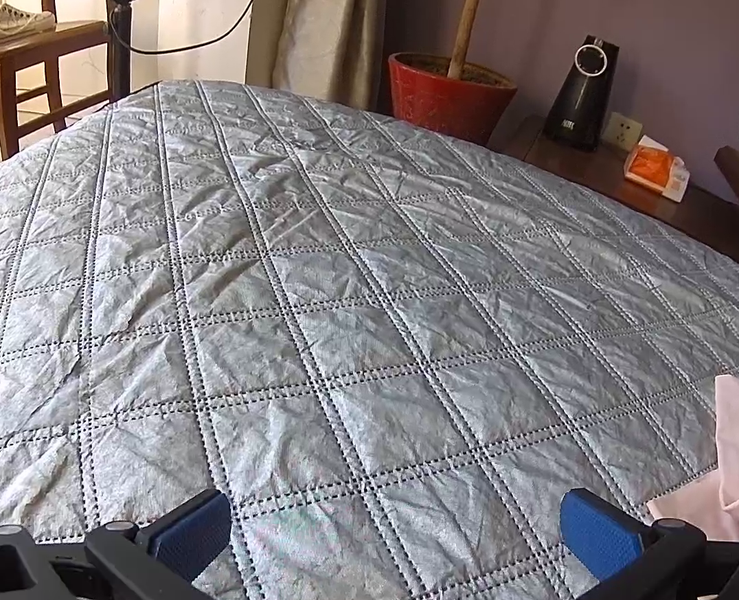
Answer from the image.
The gray quilted bed @ [298, 321] and the surface at [434, 410] differ in depth, and the closer of them is the surface at [434, 410].
The surface at [46, 382] lies at roughly 14.7 centimetres from the camera.
The camera sees the surface at [3, 377] at a depth of 14.6 centimetres.
Of the surface at [286, 407] and the surface at [301, 232], the more distant from the viewpoint is the surface at [301, 232].
The depth of the surface at [463, 206] is 28.0 centimetres.
The picture puts the surface at [481, 294] at a depth of 22.0 centimetres.
